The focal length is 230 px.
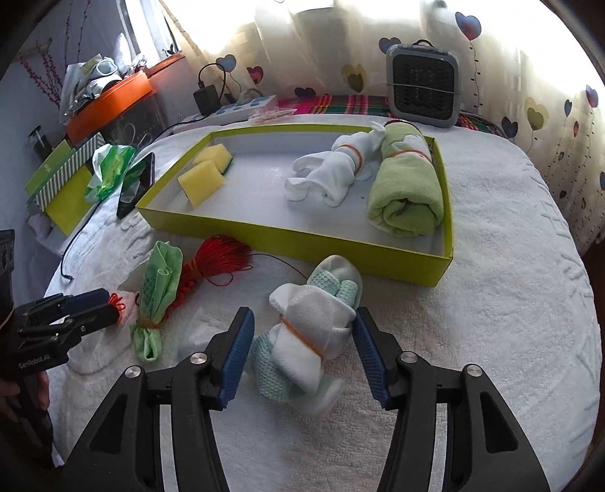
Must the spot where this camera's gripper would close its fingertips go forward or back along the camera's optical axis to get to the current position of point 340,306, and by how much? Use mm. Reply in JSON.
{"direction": "back", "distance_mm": 22}

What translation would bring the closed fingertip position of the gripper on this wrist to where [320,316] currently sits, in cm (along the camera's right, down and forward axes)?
(0.8, -0.7, -2.4)

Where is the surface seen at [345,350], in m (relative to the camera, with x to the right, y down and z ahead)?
(0.026, 0.055, 0.123)

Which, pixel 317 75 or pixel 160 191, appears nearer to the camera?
pixel 160 191

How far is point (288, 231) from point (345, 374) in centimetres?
8.8

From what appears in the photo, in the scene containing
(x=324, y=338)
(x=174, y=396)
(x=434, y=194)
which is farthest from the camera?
(x=434, y=194)

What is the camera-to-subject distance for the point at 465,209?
0.167m

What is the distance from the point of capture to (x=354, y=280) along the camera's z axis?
0.121 m

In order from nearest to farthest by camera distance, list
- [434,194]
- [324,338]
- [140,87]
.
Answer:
[324,338] < [434,194] < [140,87]

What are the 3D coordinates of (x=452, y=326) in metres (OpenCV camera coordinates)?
(0.093, 0.044, 0.116)

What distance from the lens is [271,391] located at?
0.092 m

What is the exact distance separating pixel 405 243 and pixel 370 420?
116 millimetres

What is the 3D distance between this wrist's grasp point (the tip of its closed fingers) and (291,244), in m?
0.046

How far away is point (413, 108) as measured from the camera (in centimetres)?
27.0

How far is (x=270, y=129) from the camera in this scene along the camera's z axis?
0.242 meters

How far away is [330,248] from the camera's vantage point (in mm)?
134

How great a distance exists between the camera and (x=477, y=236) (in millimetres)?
148

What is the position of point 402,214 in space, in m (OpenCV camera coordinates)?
(0.065, -0.026, 0.139)

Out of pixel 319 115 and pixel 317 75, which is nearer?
pixel 319 115

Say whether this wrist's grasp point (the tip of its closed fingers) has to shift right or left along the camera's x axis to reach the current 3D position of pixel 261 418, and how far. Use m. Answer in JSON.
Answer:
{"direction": "left", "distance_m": 0.023}

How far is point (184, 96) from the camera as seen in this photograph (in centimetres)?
47.5

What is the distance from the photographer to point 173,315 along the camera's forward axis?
0.156 m

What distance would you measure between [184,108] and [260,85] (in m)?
0.246

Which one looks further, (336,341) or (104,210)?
(104,210)

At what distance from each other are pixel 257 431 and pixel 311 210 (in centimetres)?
16.3

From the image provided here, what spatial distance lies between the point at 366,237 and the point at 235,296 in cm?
10.2
